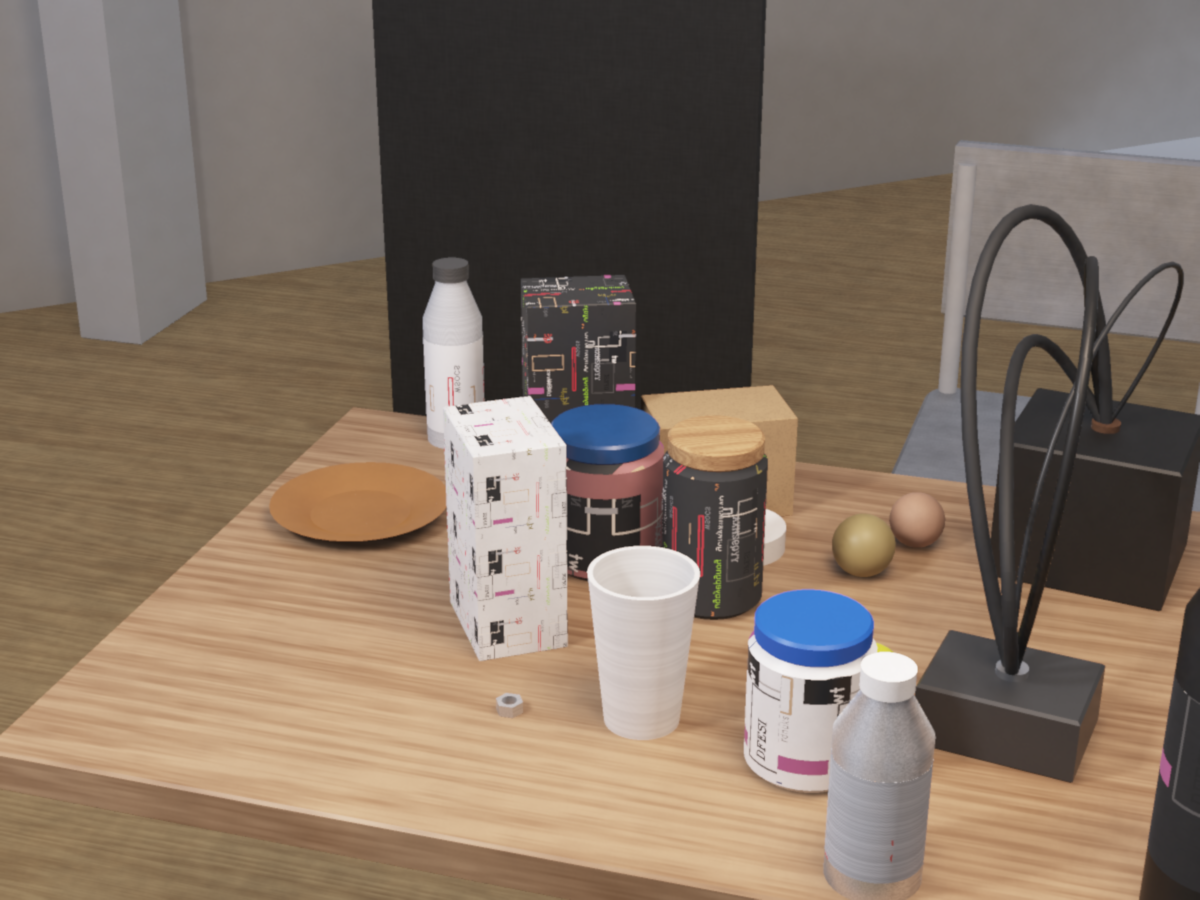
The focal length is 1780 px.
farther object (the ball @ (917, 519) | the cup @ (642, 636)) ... the ball
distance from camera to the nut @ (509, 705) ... 1161 mm
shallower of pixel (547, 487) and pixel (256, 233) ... pixel (547, 487)
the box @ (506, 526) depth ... 1190 mm
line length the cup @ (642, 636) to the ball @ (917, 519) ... 342 mm
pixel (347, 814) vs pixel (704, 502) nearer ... pixel (347, 814)
